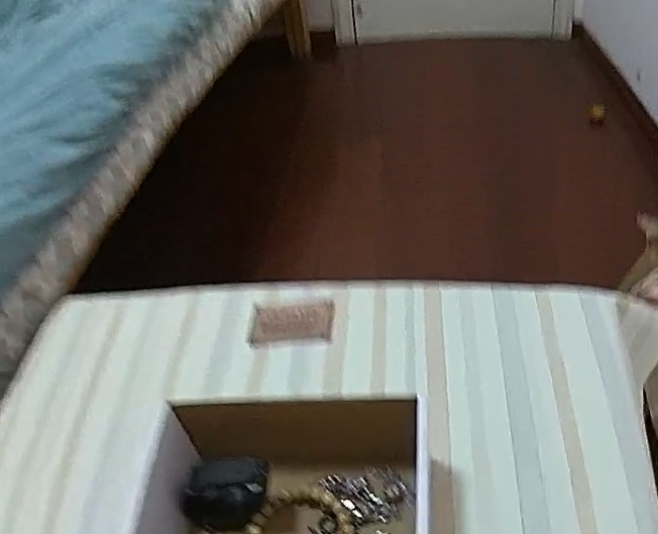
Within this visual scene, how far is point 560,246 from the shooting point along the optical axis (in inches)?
50.54

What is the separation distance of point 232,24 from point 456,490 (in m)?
1.328

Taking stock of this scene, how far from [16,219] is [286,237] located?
826 mm

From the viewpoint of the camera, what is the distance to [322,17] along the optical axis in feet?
7.899

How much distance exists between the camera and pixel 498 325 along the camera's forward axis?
1.675 ft

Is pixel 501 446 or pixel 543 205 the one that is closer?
pixel 501 446

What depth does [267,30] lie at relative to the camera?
2423 mm

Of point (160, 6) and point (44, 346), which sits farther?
point (160, 6)

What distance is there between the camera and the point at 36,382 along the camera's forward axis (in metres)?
0.559

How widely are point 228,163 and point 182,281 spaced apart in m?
0.514

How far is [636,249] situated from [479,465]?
1028mm

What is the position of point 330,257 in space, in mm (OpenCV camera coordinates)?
(3, -20, 1358)

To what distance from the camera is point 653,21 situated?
1482 mm

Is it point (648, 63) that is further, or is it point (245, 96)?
point (245, 96)

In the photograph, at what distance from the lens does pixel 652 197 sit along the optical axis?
4.581 feet

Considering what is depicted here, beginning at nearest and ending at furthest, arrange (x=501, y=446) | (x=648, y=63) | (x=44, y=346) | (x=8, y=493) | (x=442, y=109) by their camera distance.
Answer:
(x=501, y=446) → (x=8, y=493) → (x=44, y=346) → (x=648, y=63) → (x=442, y=109)

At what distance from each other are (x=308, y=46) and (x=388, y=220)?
1.247 meters

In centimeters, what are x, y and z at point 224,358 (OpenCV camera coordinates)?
(-9.2, 7.6, 53.5)

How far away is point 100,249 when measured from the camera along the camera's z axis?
1.548 m

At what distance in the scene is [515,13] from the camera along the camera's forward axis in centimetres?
229.4

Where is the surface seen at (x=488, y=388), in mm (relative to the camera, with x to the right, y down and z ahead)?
(122, 92, 460)

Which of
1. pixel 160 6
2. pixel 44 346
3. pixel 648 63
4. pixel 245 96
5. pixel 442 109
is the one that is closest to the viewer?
pixel 44 346

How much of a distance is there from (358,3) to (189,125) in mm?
855
